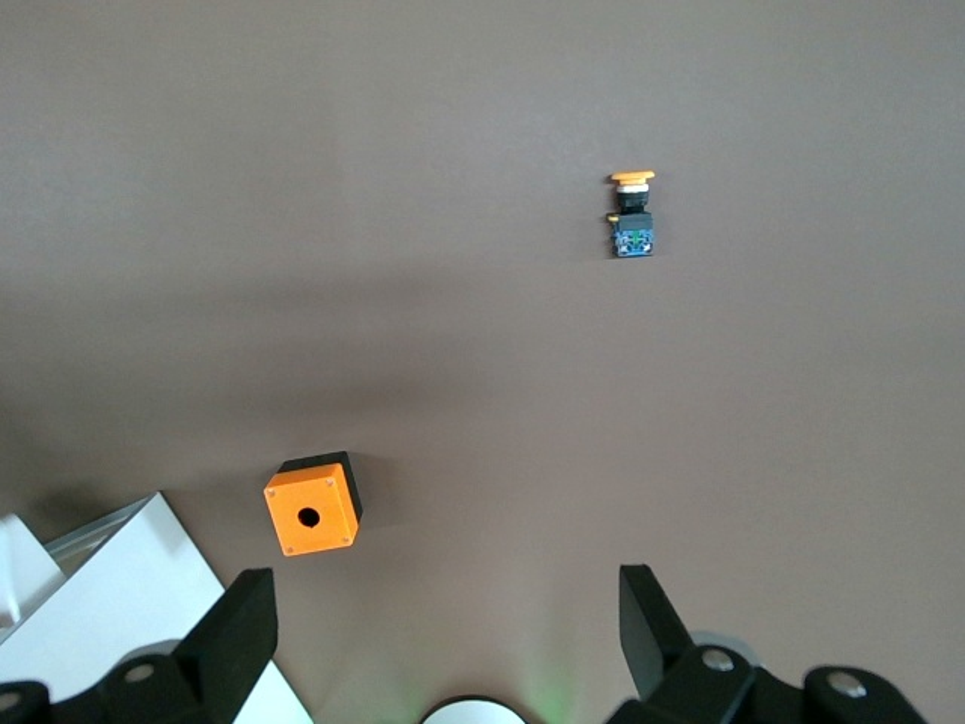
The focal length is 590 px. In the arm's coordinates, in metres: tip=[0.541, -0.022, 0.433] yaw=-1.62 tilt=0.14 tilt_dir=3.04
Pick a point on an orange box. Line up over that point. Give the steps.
Orange box: at (312, 498)
Going straight down, the gripper lands at: (473, 316)
Error right in the picture ≈ -0.159 m
Error up in the picture ≈ -0.170 m
Picture right, in the arm's axes = (cos(yaw), sin(yaw)) = (cos(-1.62), sin(-1.62)) = (-0.049, -0.999)
Picture up, in the arm's axes = (-sin(yaw), cos(yaw)) = (0.999, -0.049)
Move = error right * picture right + error up * picture up = -0.159 * (-0.049, -0.999) + (-0.170) * (0.999, -0.049) = (-0.162, 0.167) m
Goal = tip + move = (0.541, -0.022) + (-0.162, 0.167) = (0.379, 0.145) m
Length of the move = sqrt((-0.162)^2 + 0.167^2) = 0.233 m
Lined up before moving (within 0.02 m)? 0.233 >= 0.02, so no
